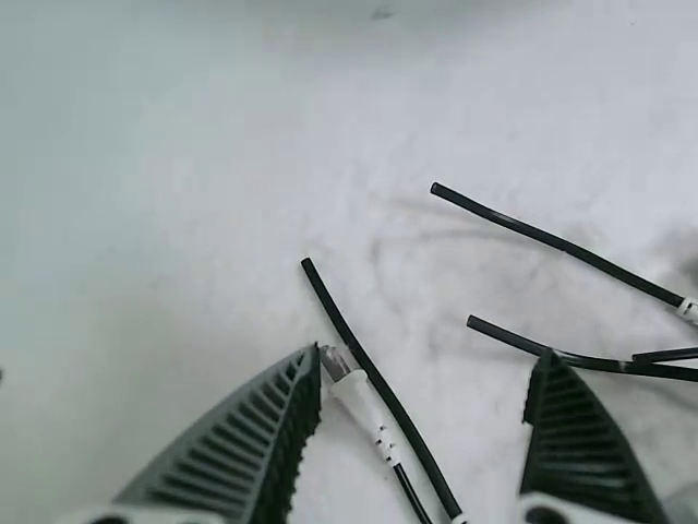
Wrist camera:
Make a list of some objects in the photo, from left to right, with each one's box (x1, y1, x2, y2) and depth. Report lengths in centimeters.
white cable connector: [329, 369, 400, 467], 19.1 cm
black cable: [393, 464, 432, 524], 18.7 cm
black cable: [467, 315, 698, 382], 20.0 cm
black cable: [633, 347, 698, 364], 20.3 cm

